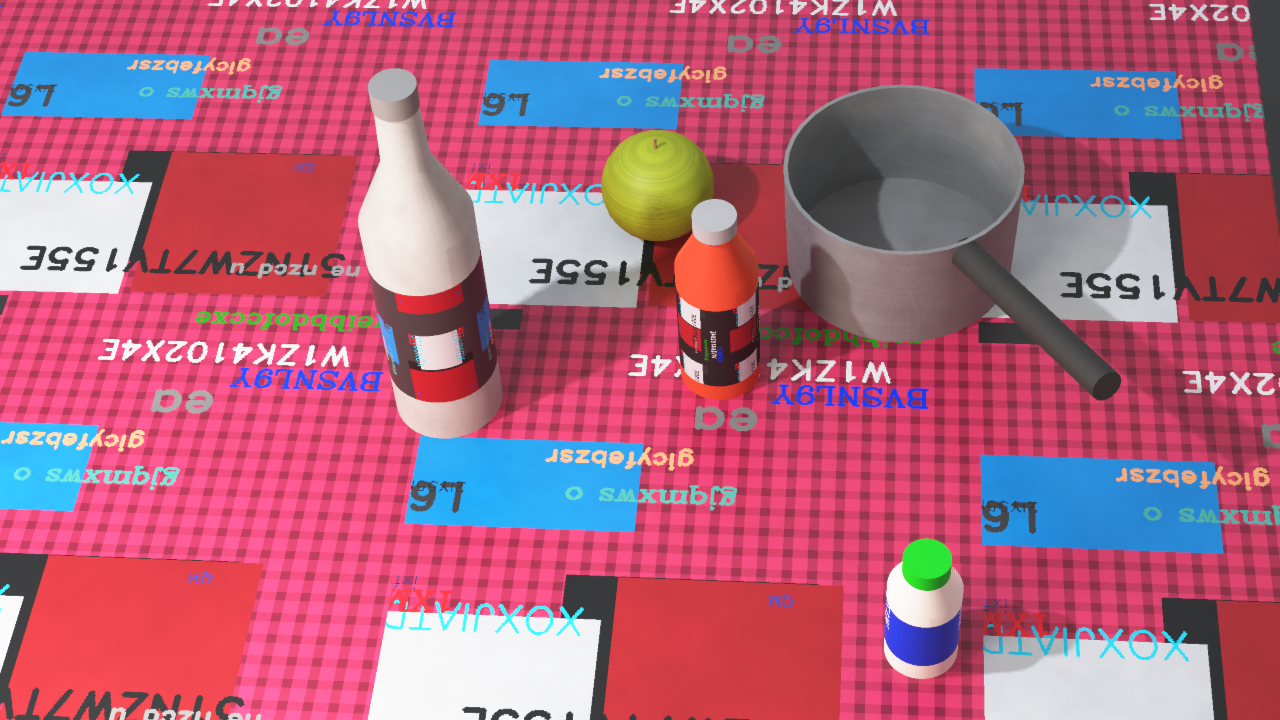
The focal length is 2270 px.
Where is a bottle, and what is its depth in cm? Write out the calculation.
Location: (923, 611)
Endpoints: (886, 605), (961, 611)
Size in pixels = √((961 − 886)² + (611 − 605)²) = 75 px
True size ≈ 4.6 cm
Distance = focal length × true size ÷ size in pixels = 2270 × 4.6 ÷ 75 = 139.2 cm
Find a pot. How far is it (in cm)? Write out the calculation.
Location: (916, 200)
Endpoints: (933, 338), (994, 115)
Size in pixels = √((994 − 933)² + (338 − 115)²) = 231 px
True size ≈ 16.9 cm
Distance = focal length × true size ÷ size in pixels = 2270 × 16.9 ÷ 231 = 166.1 cm
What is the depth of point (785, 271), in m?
1.68
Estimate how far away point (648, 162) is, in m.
1.65
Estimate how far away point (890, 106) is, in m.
1.68
